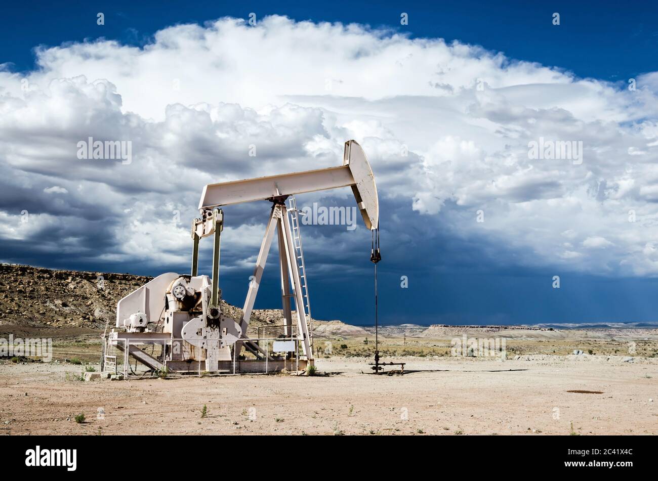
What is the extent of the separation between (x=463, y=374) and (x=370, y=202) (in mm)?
5595

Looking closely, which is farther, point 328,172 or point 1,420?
point 328,172

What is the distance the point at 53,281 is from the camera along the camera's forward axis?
5397 cm

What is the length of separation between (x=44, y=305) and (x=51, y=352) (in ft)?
80.8

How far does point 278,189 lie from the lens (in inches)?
704

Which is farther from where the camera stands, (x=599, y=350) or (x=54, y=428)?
(x=599, y=350)

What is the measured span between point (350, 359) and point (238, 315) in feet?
133

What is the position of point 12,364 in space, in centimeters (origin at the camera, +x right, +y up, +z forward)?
(-952, -374, 1941)

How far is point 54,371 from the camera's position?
17.3 metres

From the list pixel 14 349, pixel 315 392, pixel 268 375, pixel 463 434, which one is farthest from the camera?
pixel 14 349

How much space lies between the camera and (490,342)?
53031 mm

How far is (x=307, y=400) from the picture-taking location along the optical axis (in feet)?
38.0

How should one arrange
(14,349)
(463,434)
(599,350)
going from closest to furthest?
(463,434) → (14,349) → (599,350)

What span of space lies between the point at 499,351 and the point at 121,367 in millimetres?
23487

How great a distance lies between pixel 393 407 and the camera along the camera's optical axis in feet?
34.7

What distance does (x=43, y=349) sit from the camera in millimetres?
28266

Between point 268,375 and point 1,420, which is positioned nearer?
point 1,420

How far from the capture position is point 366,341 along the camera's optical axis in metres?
45.4

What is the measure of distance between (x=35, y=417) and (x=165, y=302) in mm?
8692

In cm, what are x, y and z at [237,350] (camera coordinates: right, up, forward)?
(-245, -295, 1731)

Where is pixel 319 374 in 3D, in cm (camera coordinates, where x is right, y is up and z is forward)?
(-27, -367, 1770)

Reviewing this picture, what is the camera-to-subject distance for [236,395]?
12.3 metres

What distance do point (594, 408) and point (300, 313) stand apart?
8674mm
